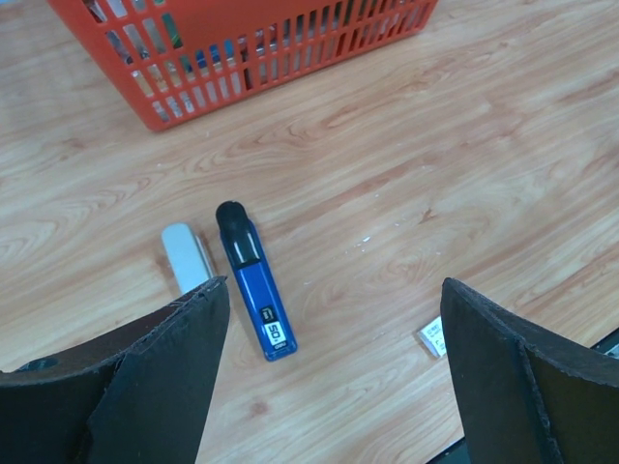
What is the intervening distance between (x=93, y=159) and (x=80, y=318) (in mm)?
177

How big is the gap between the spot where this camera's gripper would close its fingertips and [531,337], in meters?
0.07

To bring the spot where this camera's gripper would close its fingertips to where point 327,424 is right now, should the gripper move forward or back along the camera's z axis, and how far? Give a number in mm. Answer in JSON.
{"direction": "forward", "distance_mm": 229}

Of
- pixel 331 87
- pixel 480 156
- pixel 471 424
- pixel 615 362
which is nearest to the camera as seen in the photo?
pixel 615 362

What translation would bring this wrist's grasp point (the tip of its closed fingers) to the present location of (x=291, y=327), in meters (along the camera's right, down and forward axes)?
(-0.026, 0.075, 0.262)

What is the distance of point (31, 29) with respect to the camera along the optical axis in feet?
1.78

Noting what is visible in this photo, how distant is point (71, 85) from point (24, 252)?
0.21 meters

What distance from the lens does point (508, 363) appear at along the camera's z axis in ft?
0.29

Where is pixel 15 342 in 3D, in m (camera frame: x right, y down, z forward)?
(-0.272, 0.103, 0.403)

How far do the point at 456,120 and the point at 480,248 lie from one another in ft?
0.56

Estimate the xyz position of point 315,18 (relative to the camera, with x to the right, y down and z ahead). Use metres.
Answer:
(0.007, -0.220, 0.432)

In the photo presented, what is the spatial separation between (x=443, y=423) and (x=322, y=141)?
0.33 metres

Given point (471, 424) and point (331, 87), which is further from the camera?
point (331, 87)

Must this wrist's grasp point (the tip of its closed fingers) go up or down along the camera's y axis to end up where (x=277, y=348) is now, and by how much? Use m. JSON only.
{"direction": "down", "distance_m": 0.084}

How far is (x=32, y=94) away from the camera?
0.51 metres

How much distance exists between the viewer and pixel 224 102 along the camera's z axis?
0.49 m

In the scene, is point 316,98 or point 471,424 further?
point 316,98

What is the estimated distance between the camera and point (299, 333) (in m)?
0.41

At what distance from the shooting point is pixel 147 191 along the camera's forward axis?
0.46 m

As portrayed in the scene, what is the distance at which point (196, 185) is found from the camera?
0.47 metres

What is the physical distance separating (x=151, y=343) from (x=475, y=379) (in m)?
0.08

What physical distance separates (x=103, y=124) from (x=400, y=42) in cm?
38.5

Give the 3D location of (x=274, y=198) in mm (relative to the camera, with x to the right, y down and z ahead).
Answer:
(-38, -36, 462)

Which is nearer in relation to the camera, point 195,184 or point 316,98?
point 195,184

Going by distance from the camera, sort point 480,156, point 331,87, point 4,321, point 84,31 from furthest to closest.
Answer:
1. point 331,87
2. point 480,156
3. point 4,321
4. point 84,31

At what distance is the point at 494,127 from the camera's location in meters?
0.51

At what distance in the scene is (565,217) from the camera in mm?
461
